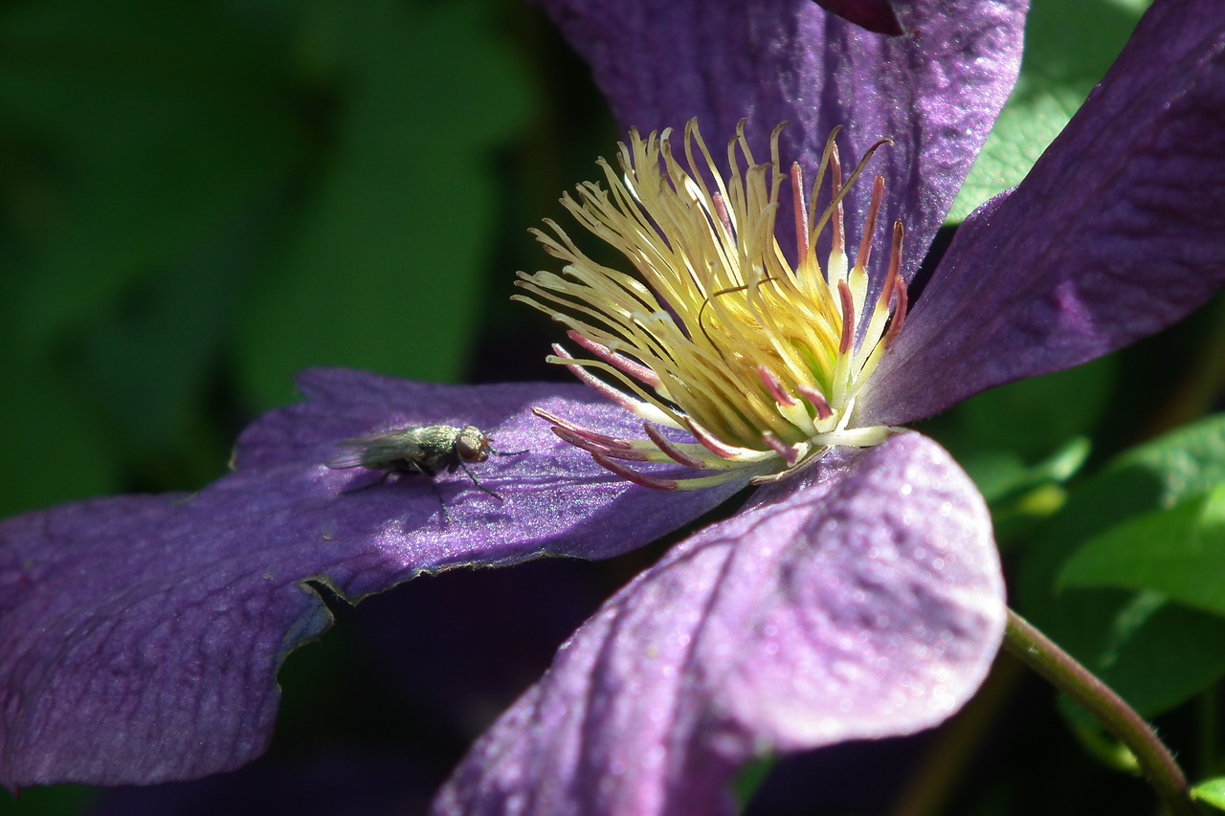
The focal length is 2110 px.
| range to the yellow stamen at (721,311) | 8 cm |
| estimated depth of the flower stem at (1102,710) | 7 cm |
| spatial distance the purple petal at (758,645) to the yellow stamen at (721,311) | 2 cm |
